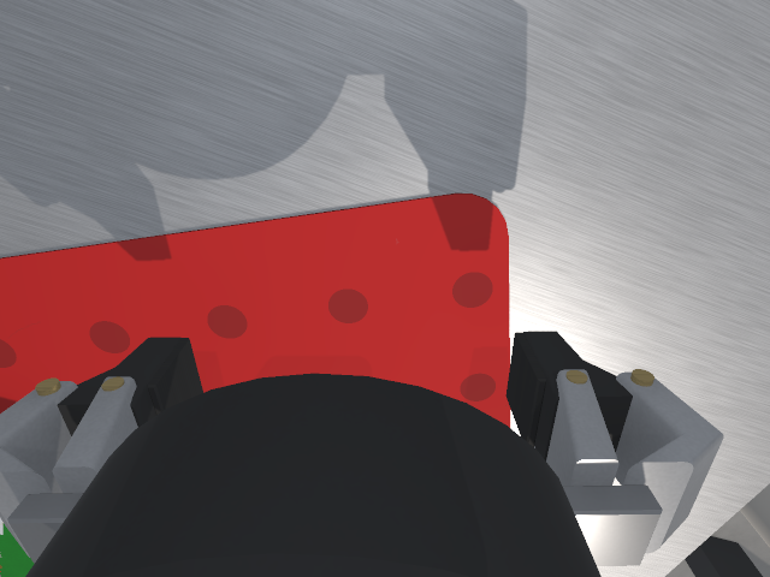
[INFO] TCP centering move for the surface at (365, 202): Right: 3 mm, then up: 39 mm.
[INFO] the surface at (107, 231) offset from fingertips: Left: 83 mm, then up: 29 mm, then forward: 35 mm.
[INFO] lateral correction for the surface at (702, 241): Right: 118 mm.
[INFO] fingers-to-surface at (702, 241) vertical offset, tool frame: Up: 25 mm.
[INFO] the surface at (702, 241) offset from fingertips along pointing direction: 37 mm.
